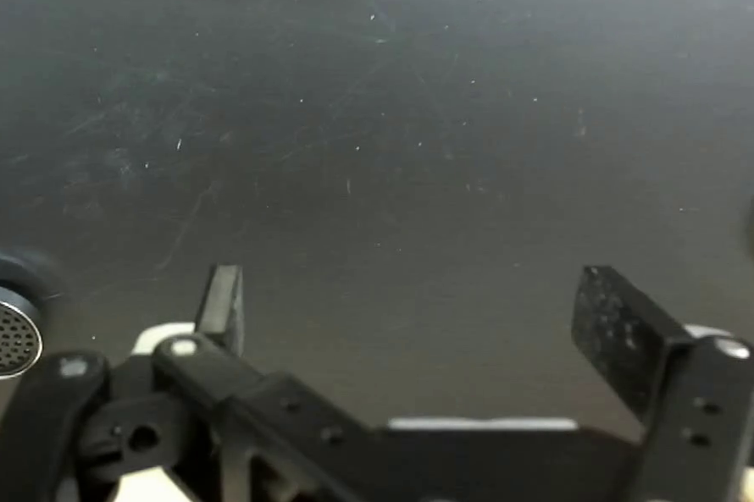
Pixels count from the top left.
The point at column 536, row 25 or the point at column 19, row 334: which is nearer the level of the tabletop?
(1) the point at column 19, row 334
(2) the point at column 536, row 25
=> 2
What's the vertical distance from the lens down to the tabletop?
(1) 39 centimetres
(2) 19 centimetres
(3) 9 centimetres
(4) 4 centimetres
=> 1
